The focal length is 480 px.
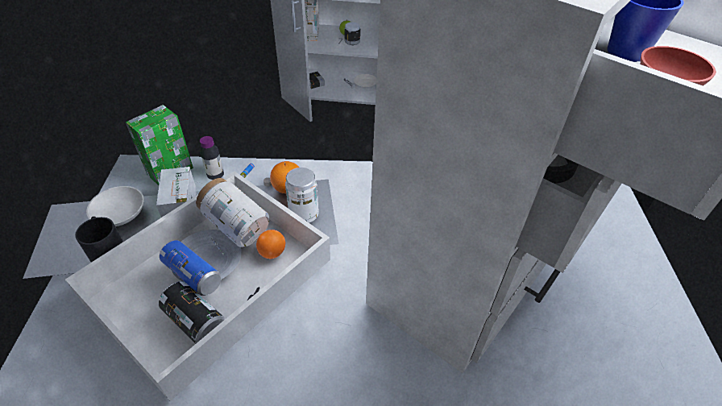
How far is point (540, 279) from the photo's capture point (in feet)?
3.327

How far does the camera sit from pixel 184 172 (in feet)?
3.643

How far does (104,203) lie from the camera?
1122 mm

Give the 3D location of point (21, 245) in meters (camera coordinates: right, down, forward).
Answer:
(-1.407, 0.175, 2.002)

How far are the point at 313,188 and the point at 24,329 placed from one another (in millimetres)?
610

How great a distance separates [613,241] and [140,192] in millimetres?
1088

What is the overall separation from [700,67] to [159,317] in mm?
958

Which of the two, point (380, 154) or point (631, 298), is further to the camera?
point (631, 298)

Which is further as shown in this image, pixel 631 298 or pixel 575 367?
pixel 631 298

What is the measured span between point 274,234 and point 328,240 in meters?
0.115

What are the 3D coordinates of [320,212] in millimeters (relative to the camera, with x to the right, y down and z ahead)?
(-95, 22, 1132)

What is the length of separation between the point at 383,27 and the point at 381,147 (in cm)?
17.0

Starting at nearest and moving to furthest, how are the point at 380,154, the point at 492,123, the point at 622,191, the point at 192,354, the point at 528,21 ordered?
1. the point at 528,21
2. the point at 492,123
3. the point at 380,154
4. the point at 192,354
5. the point at 622,191

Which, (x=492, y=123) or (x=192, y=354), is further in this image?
(x=192, y=354)

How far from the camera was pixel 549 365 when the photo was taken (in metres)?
0.882

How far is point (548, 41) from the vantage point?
1.412 feet

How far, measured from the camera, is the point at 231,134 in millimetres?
2530

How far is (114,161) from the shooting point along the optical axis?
7.773ft

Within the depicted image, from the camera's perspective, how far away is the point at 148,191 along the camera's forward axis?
116.9 centimetres

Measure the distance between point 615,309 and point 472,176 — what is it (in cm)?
59.0

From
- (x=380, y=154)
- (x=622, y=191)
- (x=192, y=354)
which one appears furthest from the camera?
(x=622, y=191)

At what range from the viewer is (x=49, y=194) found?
7.237 feet

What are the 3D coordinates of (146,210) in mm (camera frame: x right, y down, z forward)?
(-500, 18, 1125)
